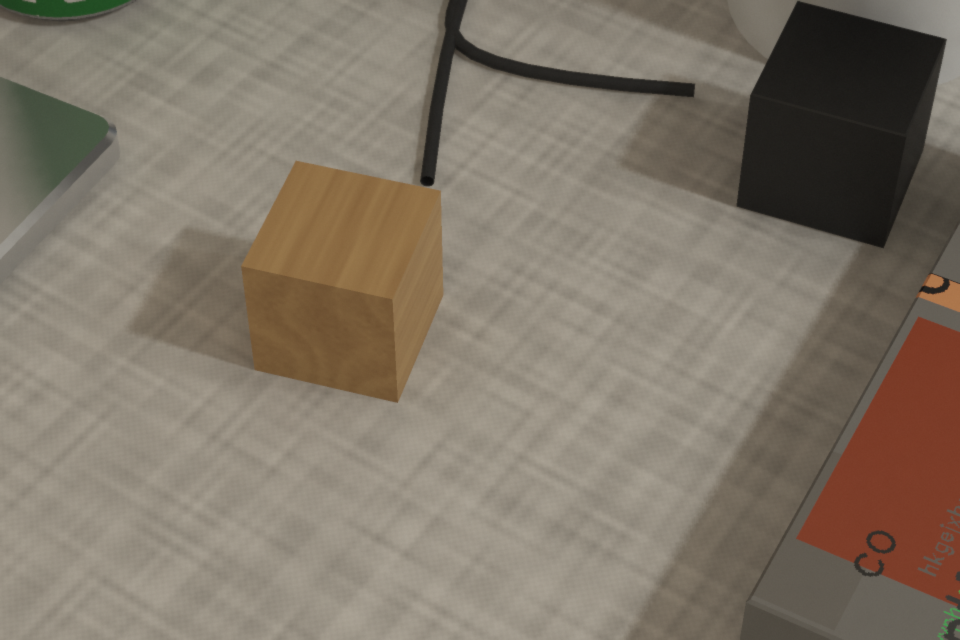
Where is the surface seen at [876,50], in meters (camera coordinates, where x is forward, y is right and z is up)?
(0.575, 0.111, 0.075)

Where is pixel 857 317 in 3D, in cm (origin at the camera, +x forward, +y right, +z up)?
(56.7, 10.4, 0.1)

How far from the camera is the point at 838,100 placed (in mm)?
561

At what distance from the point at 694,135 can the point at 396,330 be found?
136 mm

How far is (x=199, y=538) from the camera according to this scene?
51.8 centimetres

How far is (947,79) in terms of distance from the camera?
2.070 feet

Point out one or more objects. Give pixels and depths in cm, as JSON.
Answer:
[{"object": "block", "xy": [839, 122], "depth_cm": 55.8}]

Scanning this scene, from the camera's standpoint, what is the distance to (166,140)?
2.020ft

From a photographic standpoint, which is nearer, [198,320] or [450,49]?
[198,320]

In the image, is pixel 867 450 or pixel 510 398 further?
pixel 510 398

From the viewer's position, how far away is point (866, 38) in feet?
1.898

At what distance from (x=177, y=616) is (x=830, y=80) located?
0.228 meters

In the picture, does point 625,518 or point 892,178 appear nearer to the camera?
point 625,518

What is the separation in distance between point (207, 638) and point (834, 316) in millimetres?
194

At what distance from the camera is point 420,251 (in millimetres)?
535

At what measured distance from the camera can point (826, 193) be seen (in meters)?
0.578

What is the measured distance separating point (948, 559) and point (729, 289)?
12.7 cm

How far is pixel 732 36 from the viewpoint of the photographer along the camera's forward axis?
64.7cm
